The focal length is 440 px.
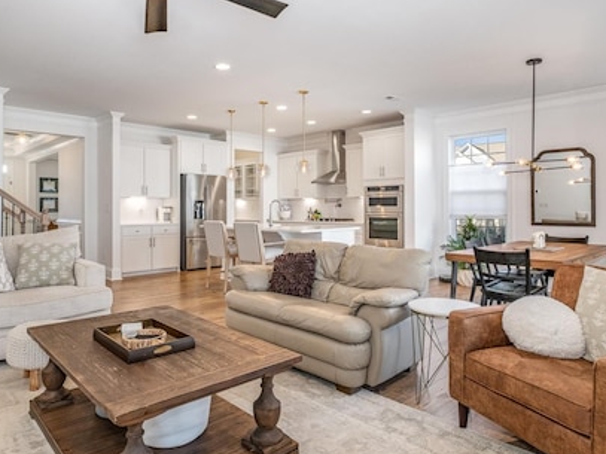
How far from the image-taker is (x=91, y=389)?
163 centimetres

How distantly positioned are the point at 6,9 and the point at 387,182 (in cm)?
542

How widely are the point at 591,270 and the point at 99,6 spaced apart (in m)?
3.59

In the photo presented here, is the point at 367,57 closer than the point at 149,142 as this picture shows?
Yes

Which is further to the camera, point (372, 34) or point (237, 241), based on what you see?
point (237, 241)

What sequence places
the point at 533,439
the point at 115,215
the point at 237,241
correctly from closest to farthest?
the point at 533,439, the point at 237,241, the point at 115,215

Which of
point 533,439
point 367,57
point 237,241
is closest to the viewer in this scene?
point 533,439

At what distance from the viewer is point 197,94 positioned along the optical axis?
550 centimetres

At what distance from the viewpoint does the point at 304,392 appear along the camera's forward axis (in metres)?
2.82

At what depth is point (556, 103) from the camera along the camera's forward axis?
5812 mm

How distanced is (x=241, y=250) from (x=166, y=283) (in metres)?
1.61

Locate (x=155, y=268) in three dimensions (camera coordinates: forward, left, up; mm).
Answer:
(7502, 2563, -712)

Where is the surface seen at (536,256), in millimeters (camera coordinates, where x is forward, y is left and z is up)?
(3860, -2017, -250)

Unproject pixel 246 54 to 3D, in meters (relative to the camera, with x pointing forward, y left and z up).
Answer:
(4.06, 0.54, 1.65)

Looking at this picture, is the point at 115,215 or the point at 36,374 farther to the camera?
the point at 115,215

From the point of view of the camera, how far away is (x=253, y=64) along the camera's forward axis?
4358 millimetres

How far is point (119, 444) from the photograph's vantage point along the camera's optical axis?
6.73ft

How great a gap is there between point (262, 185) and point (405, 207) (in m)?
3.27

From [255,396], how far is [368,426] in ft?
2.40

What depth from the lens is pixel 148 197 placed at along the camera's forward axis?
25.1 feet

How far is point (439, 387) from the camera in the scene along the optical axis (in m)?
2.94

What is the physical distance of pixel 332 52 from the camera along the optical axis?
4051mm

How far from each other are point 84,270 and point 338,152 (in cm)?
533
